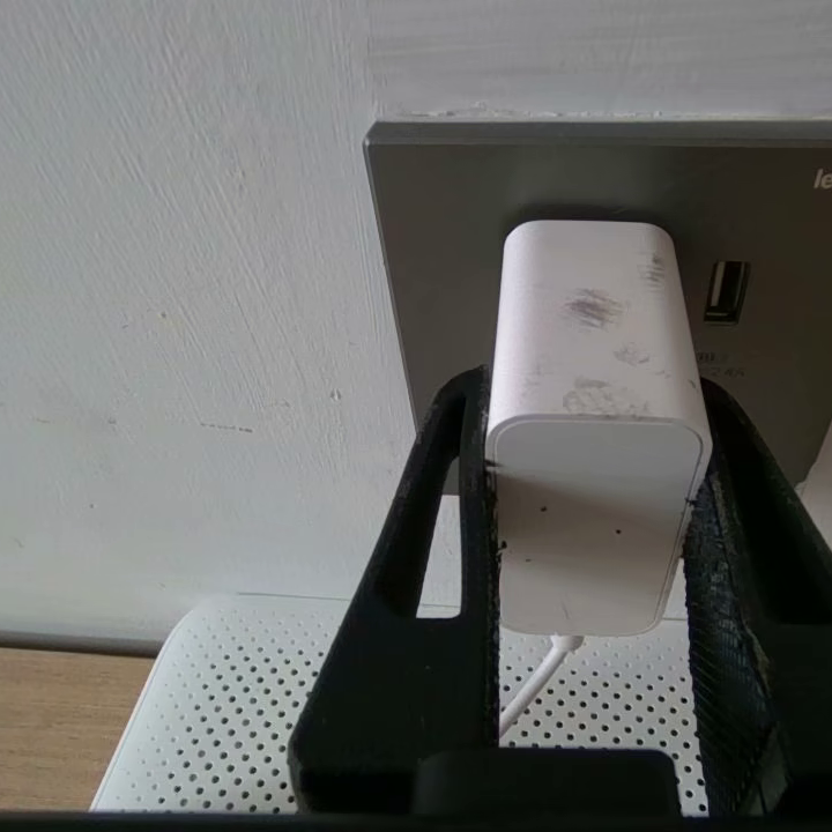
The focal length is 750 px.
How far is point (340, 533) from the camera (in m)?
0.218
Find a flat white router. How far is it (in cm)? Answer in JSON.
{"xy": [239, 706], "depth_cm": 22.6}
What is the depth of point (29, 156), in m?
0.138
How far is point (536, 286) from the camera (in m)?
0.113
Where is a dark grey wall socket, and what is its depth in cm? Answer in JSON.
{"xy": [816, 290], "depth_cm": 13.1}
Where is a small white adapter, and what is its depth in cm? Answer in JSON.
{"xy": [593, 346], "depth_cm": 10.5}
